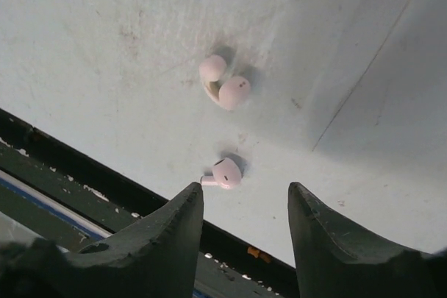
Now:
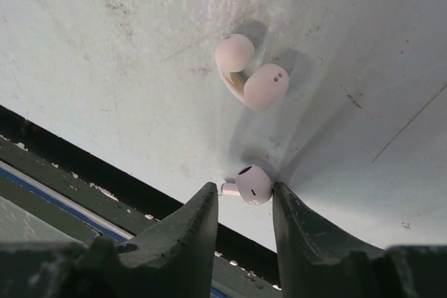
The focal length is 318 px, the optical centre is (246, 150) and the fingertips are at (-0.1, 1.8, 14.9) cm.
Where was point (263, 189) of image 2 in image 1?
[233, 175]
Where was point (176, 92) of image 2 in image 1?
[167, 99]
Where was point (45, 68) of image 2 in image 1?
[61, 81]
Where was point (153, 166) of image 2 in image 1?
[143, 164]
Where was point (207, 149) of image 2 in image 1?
[190, 146]
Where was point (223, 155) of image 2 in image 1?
[202, 151]
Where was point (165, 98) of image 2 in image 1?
[159, 104]
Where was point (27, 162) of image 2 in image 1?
[25, 168]
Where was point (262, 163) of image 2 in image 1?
[233, 156]
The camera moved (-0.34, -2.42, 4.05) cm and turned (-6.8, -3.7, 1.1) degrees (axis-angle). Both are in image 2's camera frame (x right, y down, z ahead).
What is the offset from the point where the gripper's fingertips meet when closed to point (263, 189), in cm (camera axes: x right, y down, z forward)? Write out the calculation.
Same point in image 1: (233, 175)
Lens distortion: small
With the camera's turn undone = (233, 175) rotated by (6.8, 3.7, -1.1) degrees = (254, 137)
Shift in y = 137 - 189 = -52 px
Pixels from centre = 137 - 150 = -13 px
Depth = (focal length × move down - pixels from centre × move ahead) / shift = (318 × (-2.42) - (-13) × 4.05) / (-52) = (-769.56 - (-52.65)) / (-52) = -716.91 / (-52) = 13.8 cm
Right of the camera = (x - centre x) × depth / focal length = (263 - 246) × 13.8 / 318 = 0.7 cm
Down from the camera = (y - centre y) × depth / focal length = (189 - 150) × 13.8 / 318 = 1.7 cm
From the fingertips = (right, down, depth) - fingertips = (0.7, 1.7, 13.8) - (-0.1, 1.8, 14.9) = (0.8, -0.1, -1.1) cm
If I closed now, would that point be between the fingertips? yes
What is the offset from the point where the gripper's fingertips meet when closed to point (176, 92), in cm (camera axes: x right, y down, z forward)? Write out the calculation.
Same point in image 1: (167, 99)
Lens distortion: small
With the camera's turn undone = (167, 99) rotated by (6.8, 3.7, -1.1) degrees = (185, 62)
Shift in y = 62 - 92 = -30 px
Pixels from centre = 62 - 150 = -88 px
Depth = (focal length × move down - pixels from centre × move ahead) / shift = (318 × (-2.42) - (-88) × 4.05) / (-30) = (-769.56 - (-356.4)) / (-30) = -413.16 / (-30) = 13.8 cm
Right of the camera = (x - centre x) × depth / focal length = (176 - 246) × 13.8 / 318 = -3.0 cm
Down from the camera = (y - centre y) × depth / focal length = (92 - 150) × 13.8 / 318 = -2.5 cm
From the fingertips = (right, down, depth) - fingertips = (-3.0, -2.5, 13.8) - (-0.1, 1.8, 14.9) = (-2.9, -4.3, -1.1) cm
If I closed now, would that point be between the fingertips? no
